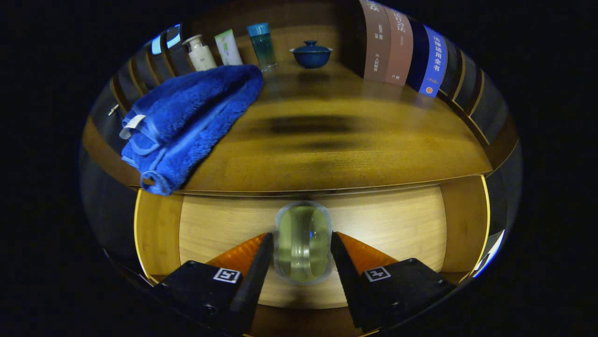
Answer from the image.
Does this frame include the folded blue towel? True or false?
True
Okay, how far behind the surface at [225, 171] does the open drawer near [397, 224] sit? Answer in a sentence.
Along the optical axis, the open drawer near [397, 224] is offset behind the surface at [225, 171] by 0.069 m.
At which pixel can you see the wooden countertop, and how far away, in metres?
[327, 159], 0.105 m
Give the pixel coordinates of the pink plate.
I can't spot any pink plate.
